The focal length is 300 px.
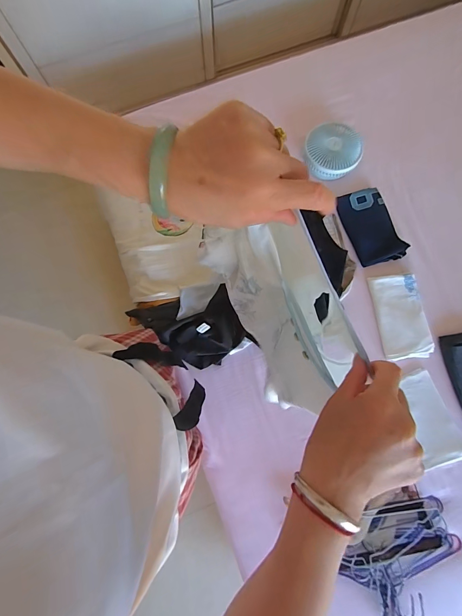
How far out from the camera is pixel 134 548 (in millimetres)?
228

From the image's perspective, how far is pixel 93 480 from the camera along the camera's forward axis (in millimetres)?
215

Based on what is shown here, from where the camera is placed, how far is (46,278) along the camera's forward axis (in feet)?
4.70

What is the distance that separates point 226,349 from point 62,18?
1.31 metres

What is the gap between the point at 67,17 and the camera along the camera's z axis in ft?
3.55

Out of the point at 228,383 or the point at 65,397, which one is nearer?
the point at 65,397

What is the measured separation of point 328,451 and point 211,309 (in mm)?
624

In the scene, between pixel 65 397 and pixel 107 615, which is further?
pixel 65 397

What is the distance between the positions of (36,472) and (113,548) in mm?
77

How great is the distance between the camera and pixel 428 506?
76.1 centimetres

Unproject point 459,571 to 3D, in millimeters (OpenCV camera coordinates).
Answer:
(577, 666, 770)

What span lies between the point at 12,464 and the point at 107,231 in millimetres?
1394

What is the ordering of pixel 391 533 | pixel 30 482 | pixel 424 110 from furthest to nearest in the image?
pixel 424 110 → pixel 391 533 → pixel 30 482

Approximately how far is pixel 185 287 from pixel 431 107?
1.05 metres

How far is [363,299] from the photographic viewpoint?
0.91 m

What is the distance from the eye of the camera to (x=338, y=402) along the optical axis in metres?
0.27

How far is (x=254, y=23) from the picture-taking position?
1297 millimetres

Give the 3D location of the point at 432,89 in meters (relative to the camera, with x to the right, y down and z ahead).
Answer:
(0.688, -0.746, 1.040)

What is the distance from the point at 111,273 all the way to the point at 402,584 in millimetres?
1506

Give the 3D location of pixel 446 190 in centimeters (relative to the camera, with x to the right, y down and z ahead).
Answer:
(70.8, -38.8, 100.2)

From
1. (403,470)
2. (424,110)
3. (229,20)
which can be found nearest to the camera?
(403,470)

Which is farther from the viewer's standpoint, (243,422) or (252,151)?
(243,422)

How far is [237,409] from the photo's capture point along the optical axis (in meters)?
0.86
